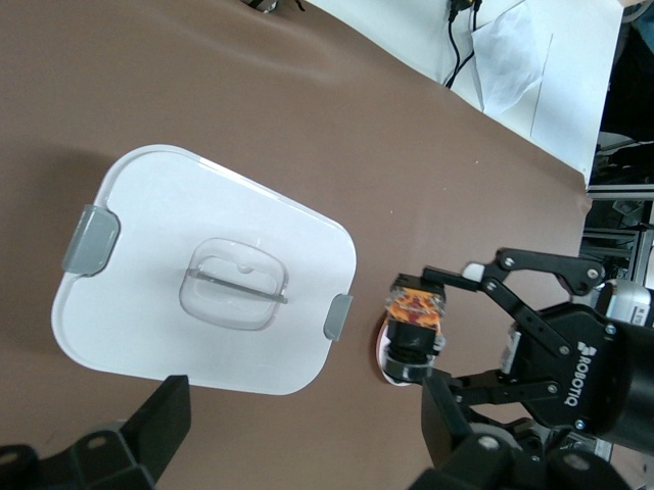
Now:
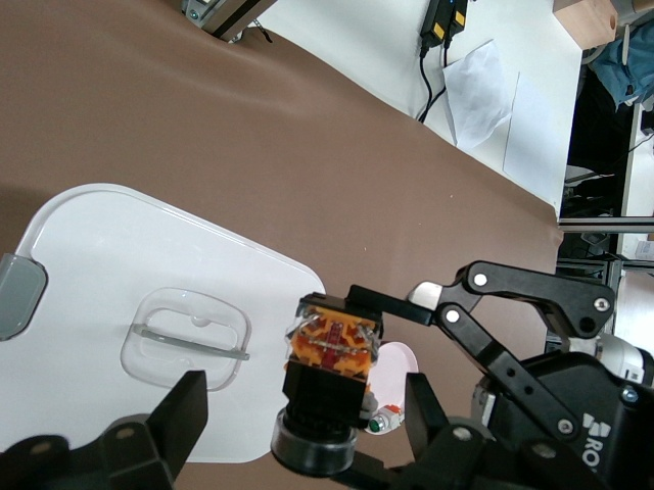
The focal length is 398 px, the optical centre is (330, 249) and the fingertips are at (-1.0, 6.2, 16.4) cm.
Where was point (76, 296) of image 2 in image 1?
[143, 242]
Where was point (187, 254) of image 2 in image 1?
[233, 209]
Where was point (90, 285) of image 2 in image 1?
[153, 233]
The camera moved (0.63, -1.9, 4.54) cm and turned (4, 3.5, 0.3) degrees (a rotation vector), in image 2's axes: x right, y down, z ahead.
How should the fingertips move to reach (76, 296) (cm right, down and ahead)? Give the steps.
Match in image 1: (143, 242)
Lens distortion: small
Corrected for the turn = (143, 242) rotated by (-4, -3.5, -0.3) degrees = (112, 271)
Shift in x = 112 - 76 = 36 px
Pixels from centre = 112 - 330 = -218 px
Depth = (focal length * move right - pixels from centre * move ahead) / shift = (398 * 0.63 - (-218) * 4.54) / 36 = (250.74 - (-989.72)) / 36 = 1240.46 / 36 = 34.5 cm
Right of the camera ~ -22.4 cm
Down from the camera ~ 4.1 cm
From the fingertips = (right, down, depth) - fingertips = (-22.4, 4.1, 34.5) - (-1.0, 6.2, 16.4) = (-21.4, -2.1, 18.1) cm
Between the fingers? no
